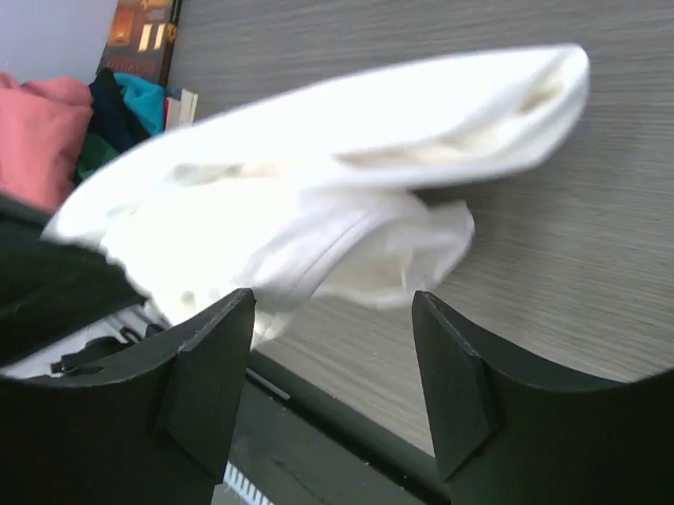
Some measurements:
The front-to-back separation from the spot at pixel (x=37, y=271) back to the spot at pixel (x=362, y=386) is 207 mm.
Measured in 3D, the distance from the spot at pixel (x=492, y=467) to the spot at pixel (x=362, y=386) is 306 mm.
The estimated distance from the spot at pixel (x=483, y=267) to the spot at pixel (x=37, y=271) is 272 mm.
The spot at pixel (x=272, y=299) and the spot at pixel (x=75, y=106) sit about 423 mm from each other.
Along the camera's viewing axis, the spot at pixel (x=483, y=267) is 310 mm out.
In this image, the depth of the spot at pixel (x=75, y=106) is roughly 442 mm.
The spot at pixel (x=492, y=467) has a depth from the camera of 75 mm.
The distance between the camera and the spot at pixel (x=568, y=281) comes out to 274 mm.
